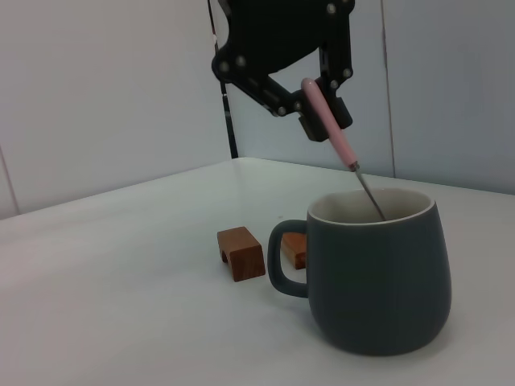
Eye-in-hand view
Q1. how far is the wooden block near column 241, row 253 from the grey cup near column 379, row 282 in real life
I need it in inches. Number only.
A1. 6.6

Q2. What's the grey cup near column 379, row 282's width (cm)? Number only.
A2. 12.3

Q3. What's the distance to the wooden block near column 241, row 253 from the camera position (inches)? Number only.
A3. 16.9

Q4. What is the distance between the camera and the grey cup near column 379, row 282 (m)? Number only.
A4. 0.286

